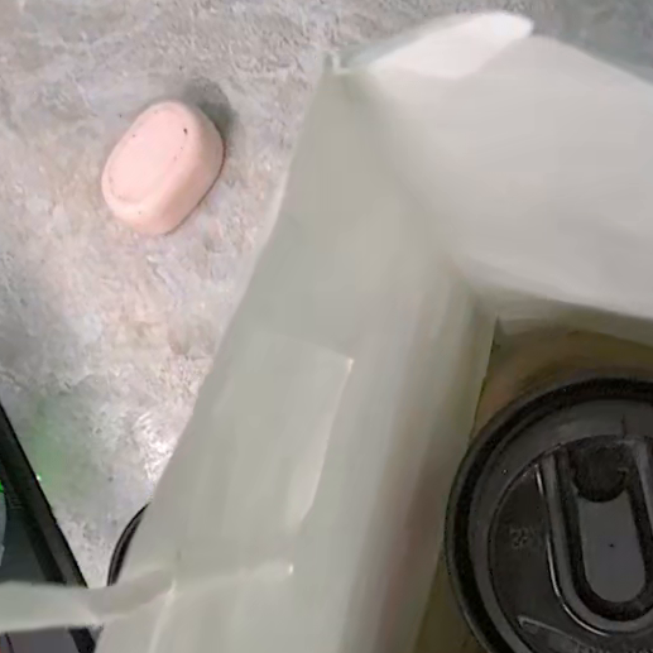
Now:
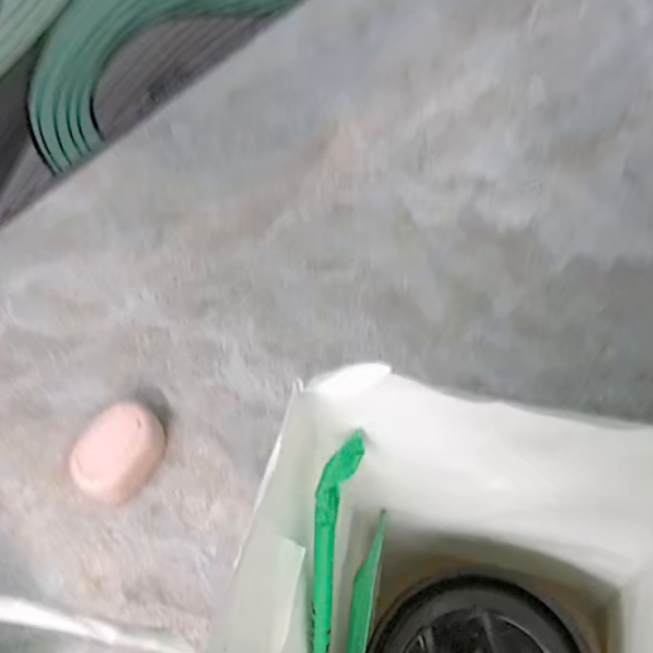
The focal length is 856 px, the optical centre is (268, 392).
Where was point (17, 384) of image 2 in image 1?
[43, 74]
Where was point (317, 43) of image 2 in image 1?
out of view
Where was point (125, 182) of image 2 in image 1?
out of view
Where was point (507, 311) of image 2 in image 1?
out of view
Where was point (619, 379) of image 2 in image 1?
out of view
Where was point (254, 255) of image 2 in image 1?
out of view
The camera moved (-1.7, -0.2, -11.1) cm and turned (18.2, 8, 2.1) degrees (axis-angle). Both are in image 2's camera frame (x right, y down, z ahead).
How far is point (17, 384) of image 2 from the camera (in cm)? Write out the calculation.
In image 1: (43, 74)
Lens distortion: small, but non-square pixels can throw off triangulation
Depth by eye ≈ 54.6 cm
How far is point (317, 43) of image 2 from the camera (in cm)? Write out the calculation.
In image 1: out of view, so can't triangulate
Depth by eye ≈ 59.5 cm
